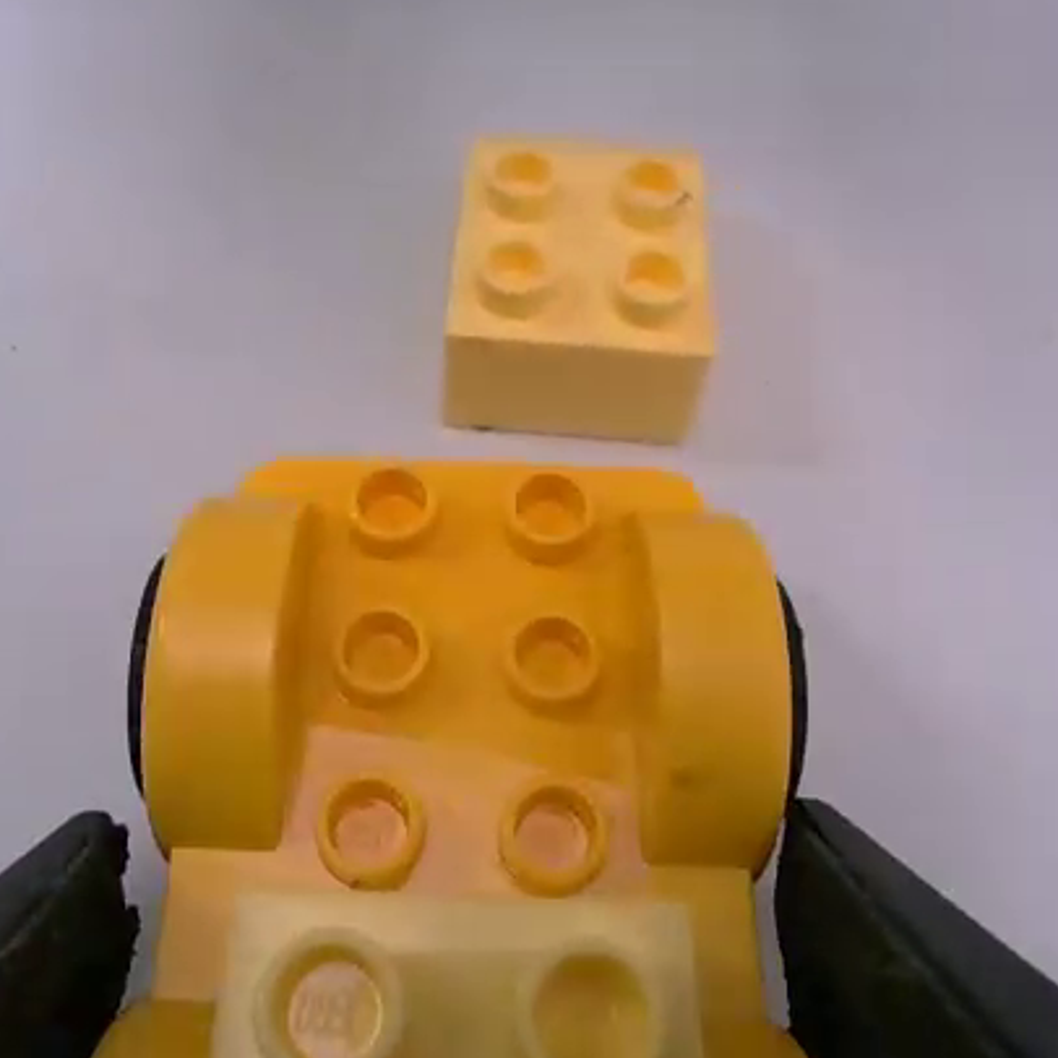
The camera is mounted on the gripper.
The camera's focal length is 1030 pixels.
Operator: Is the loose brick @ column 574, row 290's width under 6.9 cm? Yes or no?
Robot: yes
